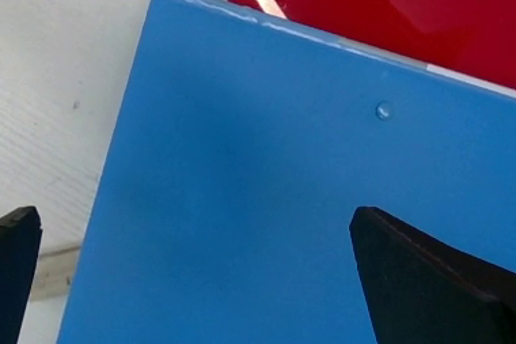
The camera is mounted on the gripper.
How far are the gripper fingertips from the blue folder? No need to be exact. about 128 mm
